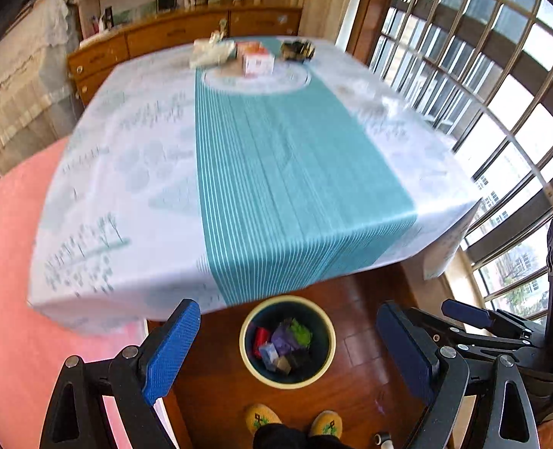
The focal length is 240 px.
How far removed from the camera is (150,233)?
0.614 feet

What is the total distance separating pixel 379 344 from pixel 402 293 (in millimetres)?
244

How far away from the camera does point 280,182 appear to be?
22.6 centimetres

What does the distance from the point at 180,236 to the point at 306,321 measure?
1.844ft

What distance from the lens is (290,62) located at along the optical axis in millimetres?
413

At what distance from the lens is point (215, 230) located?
194 millimetres

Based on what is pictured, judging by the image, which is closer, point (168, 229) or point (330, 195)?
point (168, 229)

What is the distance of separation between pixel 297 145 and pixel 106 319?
321 millimetres

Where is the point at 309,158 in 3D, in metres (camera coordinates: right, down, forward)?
(0.035, -0.072, 0.248)

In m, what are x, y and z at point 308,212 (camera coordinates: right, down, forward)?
(0.029, -0.011, 0.210)

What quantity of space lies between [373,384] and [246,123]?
90.2cm

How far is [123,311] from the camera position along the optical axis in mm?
213

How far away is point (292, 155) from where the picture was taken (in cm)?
24.8

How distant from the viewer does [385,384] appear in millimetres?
663

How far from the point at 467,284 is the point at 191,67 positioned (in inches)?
37.94

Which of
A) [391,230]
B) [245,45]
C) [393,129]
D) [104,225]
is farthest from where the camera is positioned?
[245,45]

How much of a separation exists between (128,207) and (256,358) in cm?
60.0

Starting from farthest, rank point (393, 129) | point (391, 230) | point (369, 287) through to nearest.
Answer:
point (369, 287) > point (393, 129) > point (391, 230)

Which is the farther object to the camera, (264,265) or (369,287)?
(369,287)

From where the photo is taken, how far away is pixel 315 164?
0.801ft

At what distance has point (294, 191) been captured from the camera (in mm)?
221

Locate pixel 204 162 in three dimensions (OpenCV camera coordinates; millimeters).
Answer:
(-75, -65, 234)
